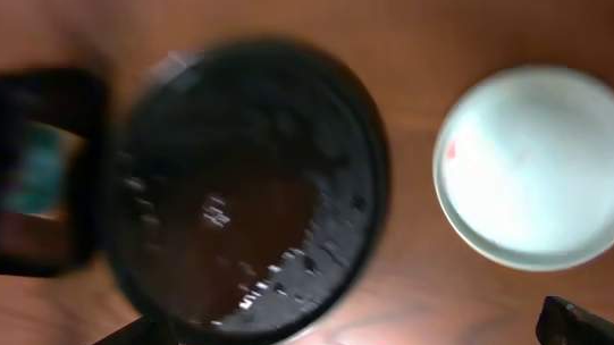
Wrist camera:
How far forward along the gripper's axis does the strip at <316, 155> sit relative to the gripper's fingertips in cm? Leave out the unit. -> Not found
